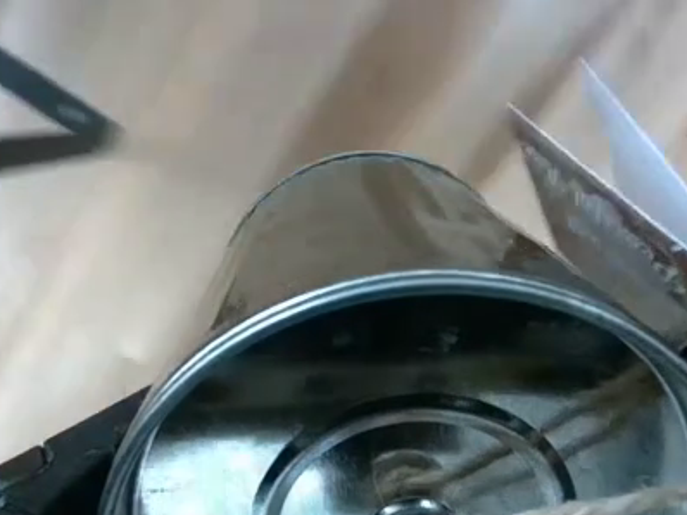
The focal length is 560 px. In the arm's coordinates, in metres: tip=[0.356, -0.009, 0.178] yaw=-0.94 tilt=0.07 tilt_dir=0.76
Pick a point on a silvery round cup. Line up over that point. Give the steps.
Silvery round cup: at (420, 429)
Where the gripper would land: (388, 413)
Offset right in the image ≈ 0.002 m
Offset up in the image ≈ 0.012 m (as if seen from straight overhead; perspective puts the point's pixel below the landing spot)
Image right, in the arm's axes = (cos(yaw), sin(yaw)) = (cos(-0.94), sin(-0.94)) = (0.590, -0.808)
Image up, in the arm's axes = (-sin(yaw), cos(yaw)) = (0.808, 0.590)
Move = offset right * image right + offset up * image up = 0.002 * (0.590, -0.808) + 0.012 * (0.808, 0.590) = (0.011, 0.005) m
New position = tip + move = (0.356, -0.009) + (0.011, 0.005) = (0.367, -0.004) m
Length of the move = sqrt(0.011^2 + 0.005^2) = 0.012 m
Lined up before moving (within 0.02 m)? 0.012 < 0.02, so yes
